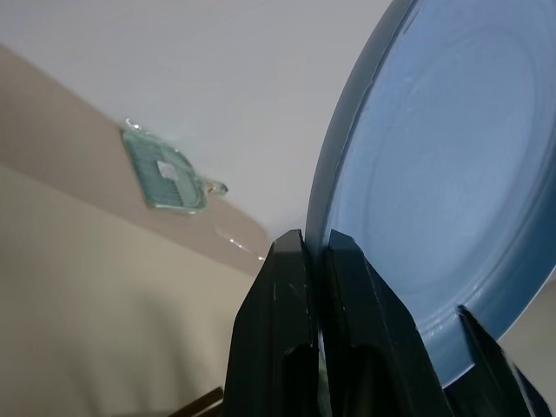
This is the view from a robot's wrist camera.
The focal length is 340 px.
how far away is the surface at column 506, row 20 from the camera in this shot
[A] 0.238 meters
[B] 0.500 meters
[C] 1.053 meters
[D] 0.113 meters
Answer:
[D]
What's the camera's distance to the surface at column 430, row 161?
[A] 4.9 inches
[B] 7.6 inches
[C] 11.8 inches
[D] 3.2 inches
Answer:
[A]
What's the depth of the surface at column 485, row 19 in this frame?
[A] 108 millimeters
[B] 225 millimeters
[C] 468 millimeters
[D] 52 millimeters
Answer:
[A]
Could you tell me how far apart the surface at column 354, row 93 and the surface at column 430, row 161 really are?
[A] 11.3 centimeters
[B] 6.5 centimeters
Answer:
[B]
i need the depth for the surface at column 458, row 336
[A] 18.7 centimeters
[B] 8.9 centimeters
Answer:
[A]
